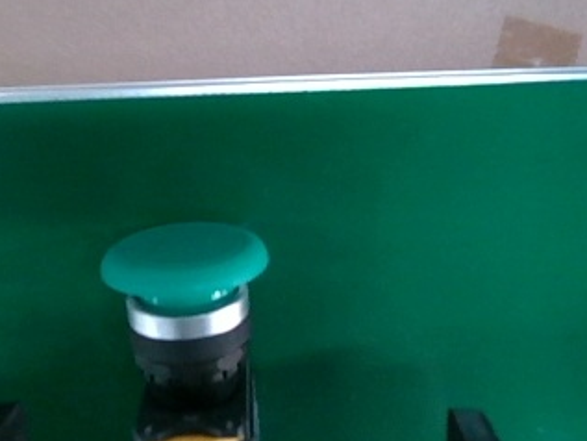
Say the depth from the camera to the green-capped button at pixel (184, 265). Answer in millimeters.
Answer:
Around 168 millimeters.
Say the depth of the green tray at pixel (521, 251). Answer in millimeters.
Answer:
Around 191 millimeters.
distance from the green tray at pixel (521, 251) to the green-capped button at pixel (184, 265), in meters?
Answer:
Around 0.089 meters.
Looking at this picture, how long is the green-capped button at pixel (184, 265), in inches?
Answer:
Around 1.5 inches.
